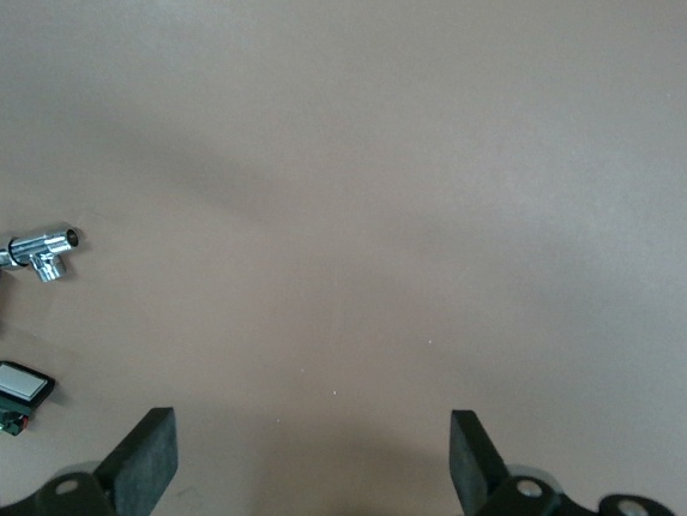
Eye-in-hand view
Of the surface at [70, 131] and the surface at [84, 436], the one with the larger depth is the surface at [84, 436].
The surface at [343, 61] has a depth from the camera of 0.332m.
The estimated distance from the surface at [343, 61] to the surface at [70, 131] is 0.211m.
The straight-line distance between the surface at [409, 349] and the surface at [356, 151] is 0.173m.
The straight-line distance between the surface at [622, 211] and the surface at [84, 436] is 0.508m.
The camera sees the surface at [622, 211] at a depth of 0.364m.
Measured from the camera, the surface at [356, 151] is 0.351m away.
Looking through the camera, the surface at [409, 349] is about 0.400m away.
